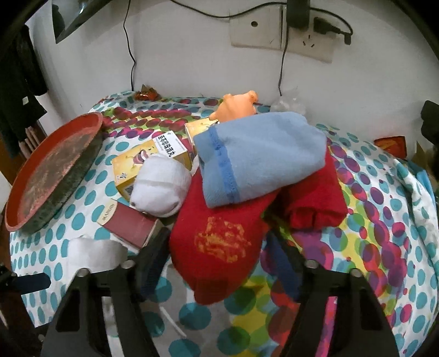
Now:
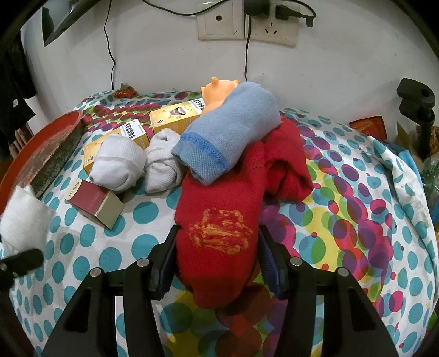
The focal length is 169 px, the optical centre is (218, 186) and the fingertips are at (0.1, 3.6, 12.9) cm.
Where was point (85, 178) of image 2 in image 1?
[121, 200]
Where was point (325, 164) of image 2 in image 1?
[357, 189]
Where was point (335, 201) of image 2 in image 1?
[365, 227]
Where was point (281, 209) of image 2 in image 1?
[323, 237]
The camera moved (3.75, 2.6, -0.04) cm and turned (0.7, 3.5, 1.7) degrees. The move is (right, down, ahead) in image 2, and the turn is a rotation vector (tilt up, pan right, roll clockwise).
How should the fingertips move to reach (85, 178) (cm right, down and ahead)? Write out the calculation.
Same point in image 1: (121, 200)
Lens distortion: too large to triangulate
Depth ≈ 17.4 cm
Right of the camera ≈ -17.7 cm
Down from the camera ≈ -1.0 cm
From the fingertips = (right, down, depth) - fingertips = (-17.7, -1.0, 17.4) - (0.1, 3.6, 12.9) = (-17.8, -4.6, 4.5) cm
Is that point where the fingertips would close? no
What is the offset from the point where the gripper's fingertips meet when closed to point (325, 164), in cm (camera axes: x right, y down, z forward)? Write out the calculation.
Same point in image 1: (357, 189)
Lens distortion: too large to triangulate
Depth ≈ 17.4 cm
Right of the camera ≈ 12.8 cm
Down from the camera ≈ -2.7 cm
From the fingertips = (right, down, depth) - fingertips = (12.8, -2.7, 17.4) - (0.1, 3.6, 12.9) = (12.7, -6.3, 4.5) cm
Is that point where the fingertips would close? no
